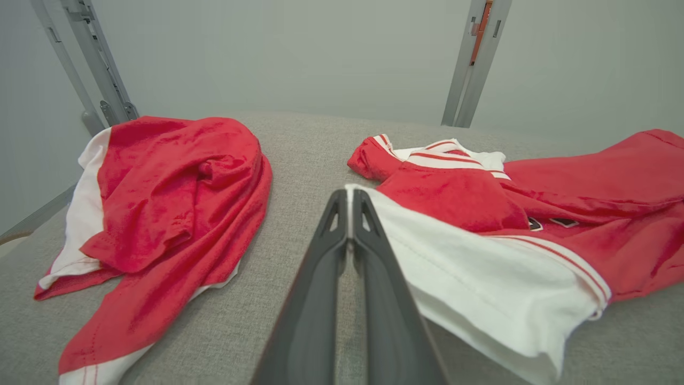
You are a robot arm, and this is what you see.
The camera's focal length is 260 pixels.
Can you tell if point (596, 96) is more than 100 cm away from the camera?
(A) No (B) Yes
(A) No
Check whether the distance from the camera to point (615, 219) exceeds 50 cm.
(A) Yes (B) No
(B) No
When you look at this photo, can you tell me which of the two, point (177, 83) or point (560, 94), is positioned farther away from the camera that took it?
(A) point (560, 94) (B) point (177, 83)
(B) point (177, 83)
